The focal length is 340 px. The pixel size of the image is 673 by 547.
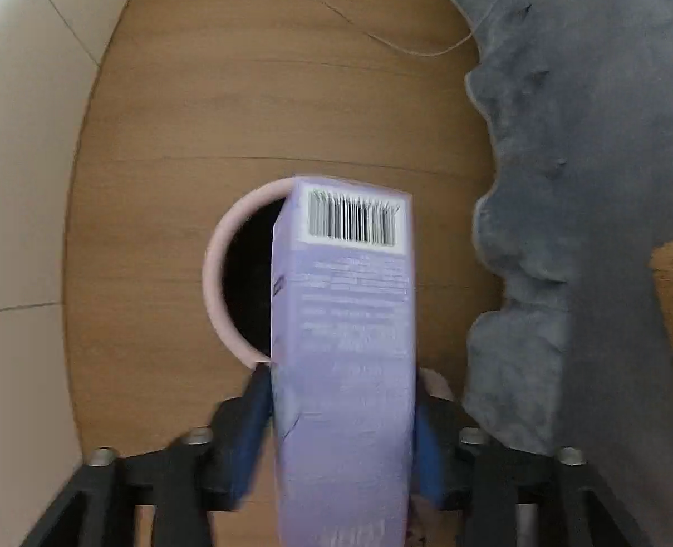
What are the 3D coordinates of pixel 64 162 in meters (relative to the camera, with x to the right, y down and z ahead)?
(-0.430, -0.179, 0.396)

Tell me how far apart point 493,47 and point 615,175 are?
26.0 cm

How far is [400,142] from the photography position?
52.6 cm

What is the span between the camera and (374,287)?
0.082 meters

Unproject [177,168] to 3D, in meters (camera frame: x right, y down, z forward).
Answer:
(-0.239, -0.160, 0.463)

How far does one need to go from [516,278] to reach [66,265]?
64.5 centimetres

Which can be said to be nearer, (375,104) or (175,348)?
(175,348)

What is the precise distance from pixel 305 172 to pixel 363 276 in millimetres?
447

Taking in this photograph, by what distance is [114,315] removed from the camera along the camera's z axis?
1.453 ft

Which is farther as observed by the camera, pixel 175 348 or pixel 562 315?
pixel 175 348

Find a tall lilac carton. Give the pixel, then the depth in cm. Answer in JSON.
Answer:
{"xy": [347, 340], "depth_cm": 7.9}

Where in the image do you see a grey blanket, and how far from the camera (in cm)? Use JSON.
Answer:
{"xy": [610, 173], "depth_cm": 21.0}

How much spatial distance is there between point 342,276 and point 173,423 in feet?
1.670

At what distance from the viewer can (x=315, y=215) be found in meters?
0.081

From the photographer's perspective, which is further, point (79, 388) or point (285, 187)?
point (79, 388)

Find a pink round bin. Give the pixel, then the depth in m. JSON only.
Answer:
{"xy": [214, 279], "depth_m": 0.274}

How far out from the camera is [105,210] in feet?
1.447

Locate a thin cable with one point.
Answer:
[418,54]

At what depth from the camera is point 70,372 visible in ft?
1.391

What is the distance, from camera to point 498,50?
333mm

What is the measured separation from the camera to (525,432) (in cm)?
29.9
